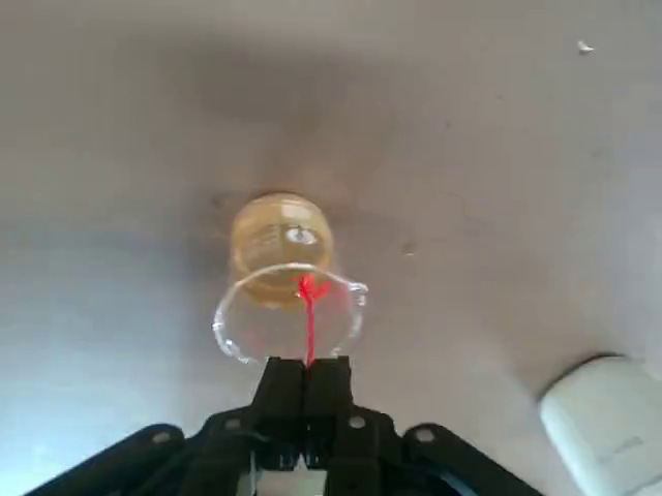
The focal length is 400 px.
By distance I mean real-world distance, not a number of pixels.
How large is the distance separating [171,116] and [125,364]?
220mm

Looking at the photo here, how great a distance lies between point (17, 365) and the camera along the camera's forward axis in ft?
1.063

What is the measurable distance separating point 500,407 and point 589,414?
9.0 centimetres

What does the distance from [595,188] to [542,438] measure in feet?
1.186

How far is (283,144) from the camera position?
257mm

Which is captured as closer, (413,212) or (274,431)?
(274,431)

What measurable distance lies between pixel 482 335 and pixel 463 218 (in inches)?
5.47

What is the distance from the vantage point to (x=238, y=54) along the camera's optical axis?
0.225 metres

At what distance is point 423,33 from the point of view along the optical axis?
233 millimetres

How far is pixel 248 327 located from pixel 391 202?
0.134 metres

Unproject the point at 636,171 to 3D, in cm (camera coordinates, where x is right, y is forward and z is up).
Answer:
(23.4, 30.6, 6.3)

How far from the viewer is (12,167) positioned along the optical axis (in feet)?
0.791

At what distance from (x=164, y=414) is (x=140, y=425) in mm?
29

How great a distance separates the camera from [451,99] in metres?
0.256

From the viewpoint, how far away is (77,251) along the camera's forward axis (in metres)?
0.277

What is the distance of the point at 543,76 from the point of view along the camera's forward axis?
0.841 feet

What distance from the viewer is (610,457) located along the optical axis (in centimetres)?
36.7

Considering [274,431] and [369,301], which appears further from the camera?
[369,301]

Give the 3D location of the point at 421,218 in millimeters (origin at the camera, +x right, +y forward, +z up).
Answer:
(66, 302, 25)

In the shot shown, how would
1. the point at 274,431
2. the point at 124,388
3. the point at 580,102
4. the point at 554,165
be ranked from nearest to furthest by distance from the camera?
the point at 274,431 < the point at 580,102 < the point at 554,165 < the point at 124,388

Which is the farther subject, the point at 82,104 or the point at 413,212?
the point at 413,212

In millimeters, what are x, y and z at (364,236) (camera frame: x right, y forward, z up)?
(23, 304, 12)

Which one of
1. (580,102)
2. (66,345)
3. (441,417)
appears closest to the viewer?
(580,102)
